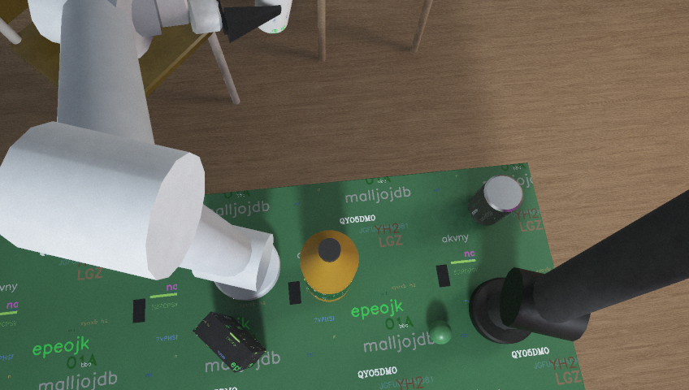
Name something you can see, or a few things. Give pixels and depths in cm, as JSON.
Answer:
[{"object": "can", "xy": [495, 200], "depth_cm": 84.6}, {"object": "ball", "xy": [439, 332], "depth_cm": 83.6}, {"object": "bottle", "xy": [329, 264], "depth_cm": 62.4}, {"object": "box", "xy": [229, 341], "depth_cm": 69.6}]

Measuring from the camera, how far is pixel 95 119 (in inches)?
14.11

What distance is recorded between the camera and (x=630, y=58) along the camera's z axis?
1.911 meters

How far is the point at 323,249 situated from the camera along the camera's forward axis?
0.603 metres

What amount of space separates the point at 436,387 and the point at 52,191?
748 mm

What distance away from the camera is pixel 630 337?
61.69 inches

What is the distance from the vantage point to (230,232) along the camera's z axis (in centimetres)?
58.5

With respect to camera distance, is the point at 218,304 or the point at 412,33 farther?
the point at 412,33

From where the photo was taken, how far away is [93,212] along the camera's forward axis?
0.983 feet

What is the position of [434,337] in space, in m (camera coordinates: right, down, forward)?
(0.165, 0.263, 0.841)

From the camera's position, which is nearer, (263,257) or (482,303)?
(263,257)

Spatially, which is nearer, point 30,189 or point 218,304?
point 30,189

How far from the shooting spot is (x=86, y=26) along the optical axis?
47.0cm

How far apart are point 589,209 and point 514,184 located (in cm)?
103.6

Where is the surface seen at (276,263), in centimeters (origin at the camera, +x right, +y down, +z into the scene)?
(-12.9, 13.1, 87.0)

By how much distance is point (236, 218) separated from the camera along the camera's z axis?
3.051 feet

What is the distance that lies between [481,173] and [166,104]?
4.247ft

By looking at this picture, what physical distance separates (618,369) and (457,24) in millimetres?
1434
